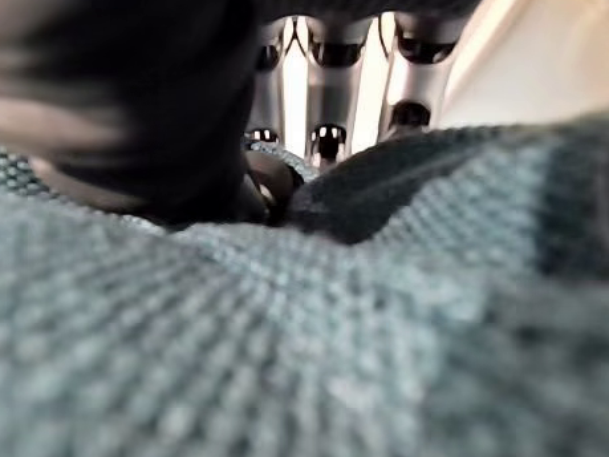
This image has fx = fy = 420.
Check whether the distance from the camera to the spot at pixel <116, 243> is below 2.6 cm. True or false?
false
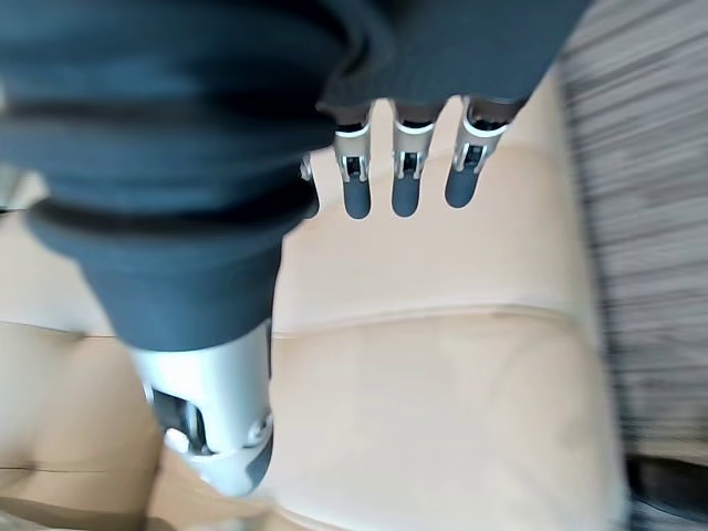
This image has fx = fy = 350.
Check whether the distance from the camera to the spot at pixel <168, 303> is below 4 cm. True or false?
false
